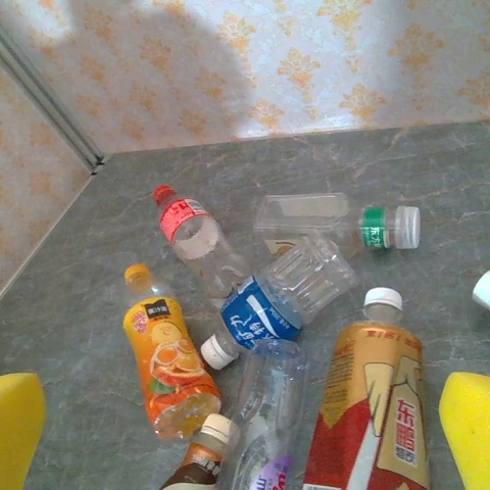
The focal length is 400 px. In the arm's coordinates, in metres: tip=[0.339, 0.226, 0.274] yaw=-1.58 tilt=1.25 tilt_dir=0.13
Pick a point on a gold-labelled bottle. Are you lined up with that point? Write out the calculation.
Gold-labelled bottle: pixel (370, 408)
Where the gripper would land, going straight down: below the picture
Offset right in the picture ≈ 0.010 m
Offset up in the picture ≈ 0.063 m
Picture right, in the arm's axes = (cos(yaw), sin(yaw)) = (cos(-1.58), sin(-1.58)) = (-0.009, -1.000)
Picture up, in the arm's axes = (-sin(yaw), cos(yaw)) = (1.000, -0.009)
Move = offset right · picture right + offset up · picture up = 0.010 · (-0.009, -1.000) + 0.063 · (1.000, -0.009) = (0.063, -0.011) m
Goal = tip + move = (0.339, 0.226) + (0.063, -0.011) = (0.402, 0.215) m
Distance to move = √(0.063² + (-0.011)²) = 0.064 m
Lined up (within 0.02 m)? 0.064 ≥ 0.02, so no
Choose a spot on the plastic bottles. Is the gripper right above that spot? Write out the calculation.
Plastic bottles: pixel (262, 311)
Where the gripper would land, going straight down: below the picture
Offset right in the picture ≈ -0.061 m
Offset up in the picture ≈ 0.158 m
Picture right, in the arm's axes = (cos(yaw), sin(yaw)) = (cos(-1.58), sin(-1.58)) = (-0.009, -1.000)
Picture up, in the arm's axes = (-sin(yaw), cos(yaw)) = (1.000, -0.009)
Move = offset right · picture right + offset up · picture up = -0.061 · (-0.009, -1.000) + 0.158 · (1.000, -0.009) = (0.159, 0.060) m
Goal = tip + move = (0.339, 0.226) + (0.159, 0.060) = (0.498, 0.286) m
Distance to move = √(0.159² + 0.060²) = 0.170 m
Lined up (within 0.02 m)? 0.170 ≥ 0.02, so no
